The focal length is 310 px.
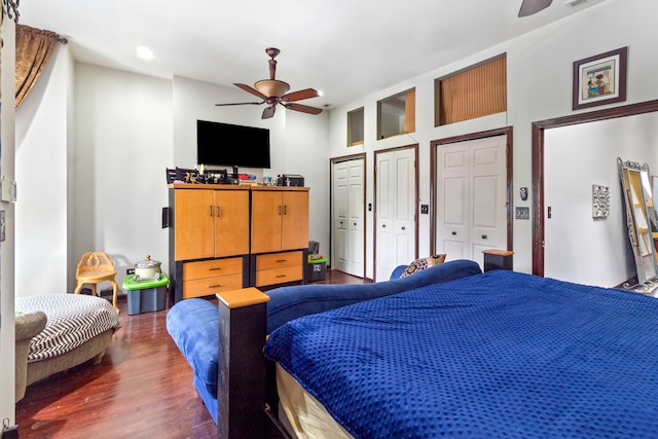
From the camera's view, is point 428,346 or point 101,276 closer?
point 428,346

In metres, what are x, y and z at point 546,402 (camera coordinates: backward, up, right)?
(-0.75, -0.44, 0.52)

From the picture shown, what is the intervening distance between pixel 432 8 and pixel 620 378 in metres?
2.94

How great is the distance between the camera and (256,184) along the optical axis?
14.2 ft

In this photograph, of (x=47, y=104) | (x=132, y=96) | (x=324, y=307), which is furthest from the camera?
(x=132, y=96)

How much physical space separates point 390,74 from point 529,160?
2.06 metres

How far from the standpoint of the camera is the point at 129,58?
3.68 metres

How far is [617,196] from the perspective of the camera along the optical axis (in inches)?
173

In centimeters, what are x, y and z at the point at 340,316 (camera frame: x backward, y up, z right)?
(-126, -39, 5)

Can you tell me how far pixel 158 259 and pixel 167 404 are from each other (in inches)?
110

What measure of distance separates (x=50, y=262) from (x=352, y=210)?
4.01m

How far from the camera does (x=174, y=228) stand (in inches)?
145

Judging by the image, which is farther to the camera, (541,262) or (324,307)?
(541,262)

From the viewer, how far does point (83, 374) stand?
2281mm

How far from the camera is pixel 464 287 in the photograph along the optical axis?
70.0 inches

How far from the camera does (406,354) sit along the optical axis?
98cm

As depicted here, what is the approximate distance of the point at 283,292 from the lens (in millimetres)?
1465

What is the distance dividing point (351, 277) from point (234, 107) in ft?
10.7

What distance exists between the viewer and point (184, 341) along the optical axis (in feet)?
5.13

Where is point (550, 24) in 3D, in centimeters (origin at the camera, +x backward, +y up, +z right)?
(-296, 185, 210)

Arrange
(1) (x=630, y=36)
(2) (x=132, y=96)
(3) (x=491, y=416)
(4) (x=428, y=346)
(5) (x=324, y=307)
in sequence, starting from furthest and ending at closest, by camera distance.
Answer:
1. (2) (x=132, y=96)
2. (1) (x=630, y=36)
3. (5) (x=324, y=307)
4. (4) (x=428, y=346)
5. (3) (x=491, y=416)

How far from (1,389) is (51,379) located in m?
1.20
